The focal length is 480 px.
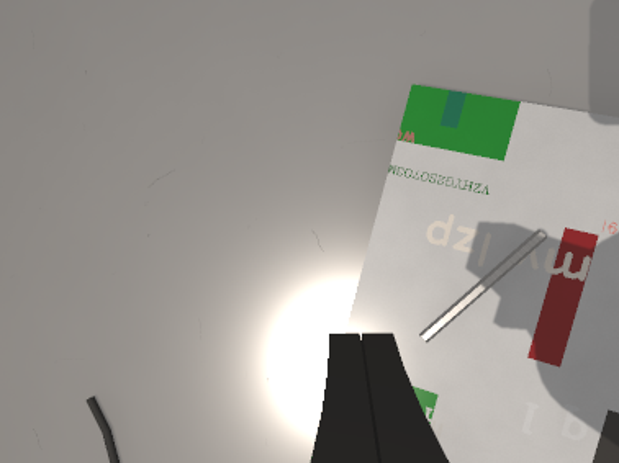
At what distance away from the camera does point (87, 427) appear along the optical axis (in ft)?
0.93

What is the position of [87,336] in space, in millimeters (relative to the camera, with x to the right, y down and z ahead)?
(-135, 64, 289)

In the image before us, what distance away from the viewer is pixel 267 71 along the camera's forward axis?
270 millimetres

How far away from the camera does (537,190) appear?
216mm

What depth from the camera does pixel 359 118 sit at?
253mm

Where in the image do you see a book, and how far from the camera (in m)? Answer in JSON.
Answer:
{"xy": [559, 323], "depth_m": 0.209}

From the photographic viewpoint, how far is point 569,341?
20.7 centimetres

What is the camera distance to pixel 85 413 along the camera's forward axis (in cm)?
28.6

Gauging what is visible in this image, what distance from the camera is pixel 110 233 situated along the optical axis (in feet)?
0.95

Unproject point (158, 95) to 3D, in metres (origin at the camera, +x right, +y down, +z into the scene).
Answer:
(-0.089, -0.079, 0.288)

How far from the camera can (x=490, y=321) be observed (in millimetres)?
217
